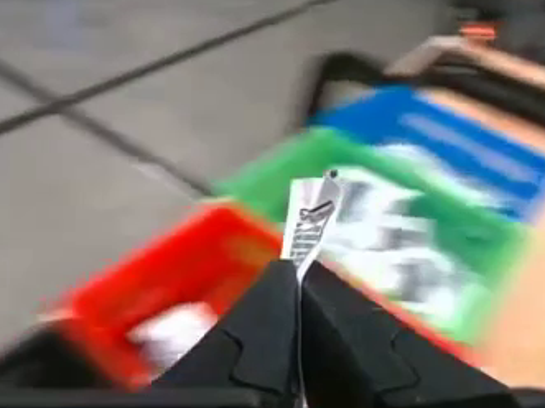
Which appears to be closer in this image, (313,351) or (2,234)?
(313,351)

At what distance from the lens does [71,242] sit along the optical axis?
1.513m

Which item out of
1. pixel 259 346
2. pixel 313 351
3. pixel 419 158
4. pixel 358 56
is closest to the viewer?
pixel 259 346

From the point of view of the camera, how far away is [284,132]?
7.204 feet

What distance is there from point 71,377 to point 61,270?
130.5 centimetres

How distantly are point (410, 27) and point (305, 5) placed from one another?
69.2 cm

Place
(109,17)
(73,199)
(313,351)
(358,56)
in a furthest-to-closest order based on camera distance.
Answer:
(109,17)
(73,199)
(358,56)
(313,351)

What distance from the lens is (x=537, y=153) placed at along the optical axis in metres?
0.409

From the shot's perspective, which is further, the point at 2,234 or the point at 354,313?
the point at 2,234

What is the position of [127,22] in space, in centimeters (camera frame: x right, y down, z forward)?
(-78.9, -98.9, 284.2)

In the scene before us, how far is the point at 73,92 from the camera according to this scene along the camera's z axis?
2178 mm

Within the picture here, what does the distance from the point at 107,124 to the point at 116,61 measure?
0.566 metres

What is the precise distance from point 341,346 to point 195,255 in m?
0.221

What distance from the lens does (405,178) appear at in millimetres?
355

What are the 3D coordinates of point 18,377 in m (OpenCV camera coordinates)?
(-0.104, 0.071, 0.214)

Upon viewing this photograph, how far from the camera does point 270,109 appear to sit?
2.329m

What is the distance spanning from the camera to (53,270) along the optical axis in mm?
1425

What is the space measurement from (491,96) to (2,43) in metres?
2.456

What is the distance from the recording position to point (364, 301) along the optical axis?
0.278ft

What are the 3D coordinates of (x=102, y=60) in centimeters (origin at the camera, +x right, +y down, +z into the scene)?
(-79.5, -67.5, 244.8)

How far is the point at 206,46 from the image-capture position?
2.753 meters

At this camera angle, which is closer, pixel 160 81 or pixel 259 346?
pixel 259 346

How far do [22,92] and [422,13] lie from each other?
2.716m
